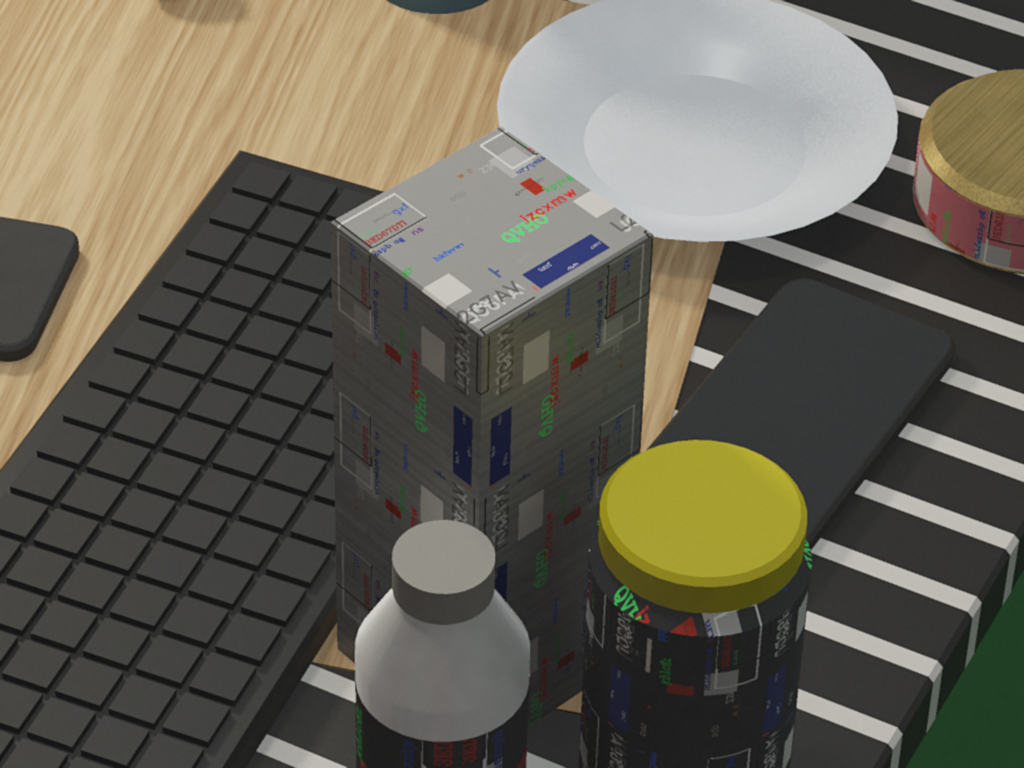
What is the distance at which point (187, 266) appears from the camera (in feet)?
4.471

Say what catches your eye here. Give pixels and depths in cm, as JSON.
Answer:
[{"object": "jar", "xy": [695, 612], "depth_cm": 110.6}, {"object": "plate", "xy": [704, 113], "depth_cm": 145.3}]

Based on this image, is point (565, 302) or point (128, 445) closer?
point (565, 302)

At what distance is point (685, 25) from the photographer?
4.845ft

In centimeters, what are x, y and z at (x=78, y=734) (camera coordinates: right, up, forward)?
(-13.6, -11.0, 119.9)

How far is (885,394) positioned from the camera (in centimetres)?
133.4

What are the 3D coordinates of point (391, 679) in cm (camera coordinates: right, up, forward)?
(-3.5, -8.7, 111.7)

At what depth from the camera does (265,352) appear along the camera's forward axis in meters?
1.331

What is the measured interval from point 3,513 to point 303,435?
106mm

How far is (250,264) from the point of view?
53.72 inches

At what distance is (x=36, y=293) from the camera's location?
1.364 m

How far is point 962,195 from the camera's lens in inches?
54.35

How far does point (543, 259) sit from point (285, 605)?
0.615ft

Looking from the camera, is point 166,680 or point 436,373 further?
point 166,680

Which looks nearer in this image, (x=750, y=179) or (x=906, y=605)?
(x=906, y=605)

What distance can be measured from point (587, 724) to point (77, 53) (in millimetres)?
432

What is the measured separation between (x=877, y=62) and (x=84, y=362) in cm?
35.2

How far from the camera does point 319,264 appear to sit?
1.365 m
